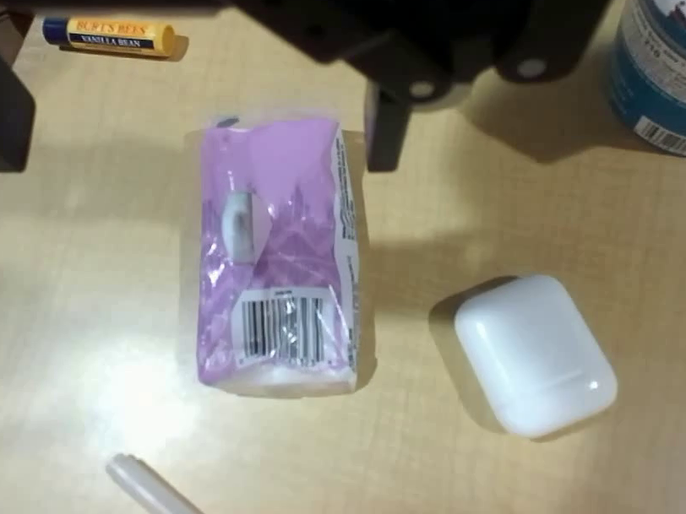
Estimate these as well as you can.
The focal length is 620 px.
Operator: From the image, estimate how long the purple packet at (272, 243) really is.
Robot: 11.4 centimeters
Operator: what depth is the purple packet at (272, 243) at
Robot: 25.0 centimeters
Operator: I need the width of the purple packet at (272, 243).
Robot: 6.5 centimeters
